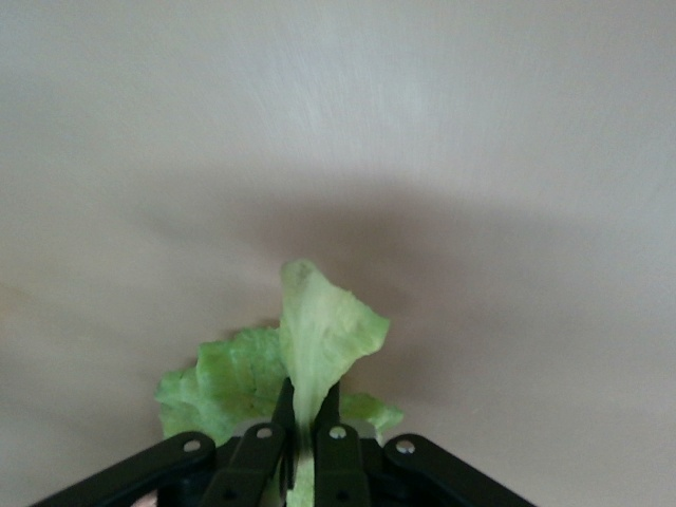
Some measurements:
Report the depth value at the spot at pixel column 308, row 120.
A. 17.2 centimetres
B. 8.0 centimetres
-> A. 17.2 centimetres
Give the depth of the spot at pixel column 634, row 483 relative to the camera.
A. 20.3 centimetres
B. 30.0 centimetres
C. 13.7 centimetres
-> A. 20.3 centimetres
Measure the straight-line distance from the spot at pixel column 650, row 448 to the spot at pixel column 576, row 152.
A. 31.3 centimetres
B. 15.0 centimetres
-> B. 15.0 centimetres
